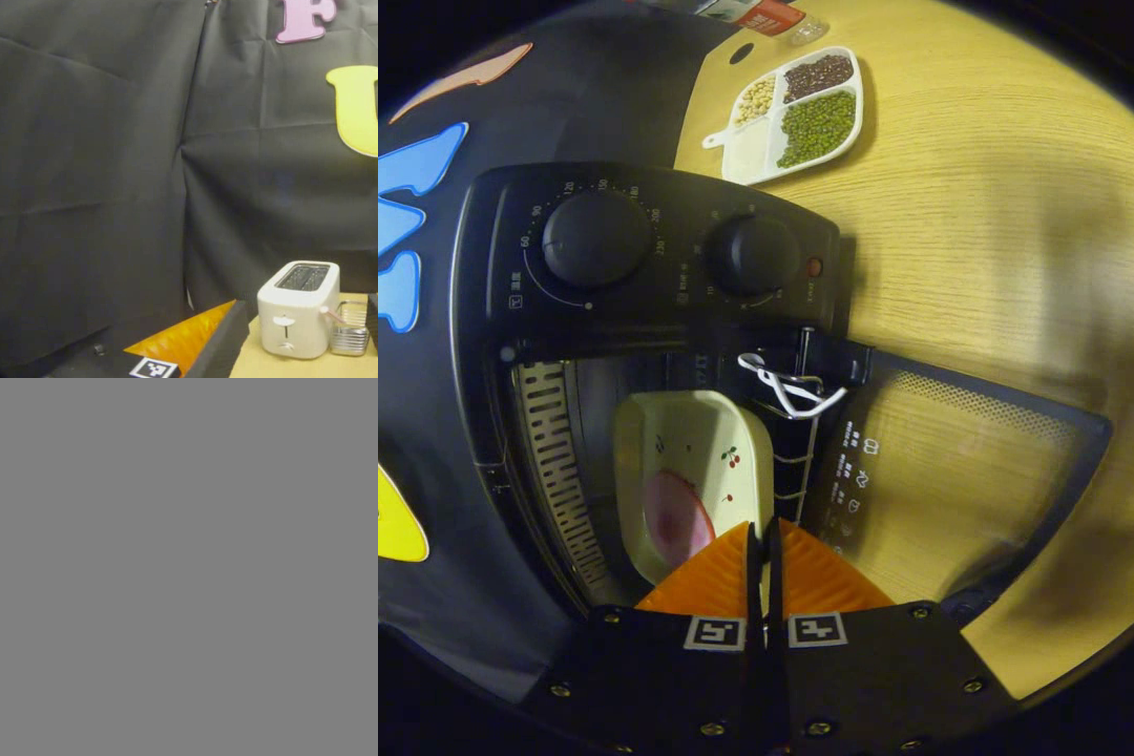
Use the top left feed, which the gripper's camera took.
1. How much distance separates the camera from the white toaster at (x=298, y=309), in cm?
36.9 cm
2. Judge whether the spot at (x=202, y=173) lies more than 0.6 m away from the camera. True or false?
True
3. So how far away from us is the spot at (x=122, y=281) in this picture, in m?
0.667 m
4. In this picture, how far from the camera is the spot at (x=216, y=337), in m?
0.105 m
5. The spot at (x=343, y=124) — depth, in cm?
62.4 cm
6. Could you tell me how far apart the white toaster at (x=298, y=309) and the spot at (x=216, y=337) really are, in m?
0.344 m
